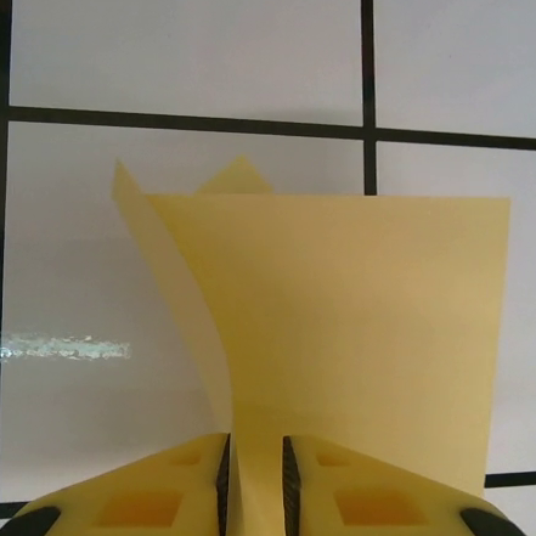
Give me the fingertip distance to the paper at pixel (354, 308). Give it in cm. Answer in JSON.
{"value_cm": 5.1}
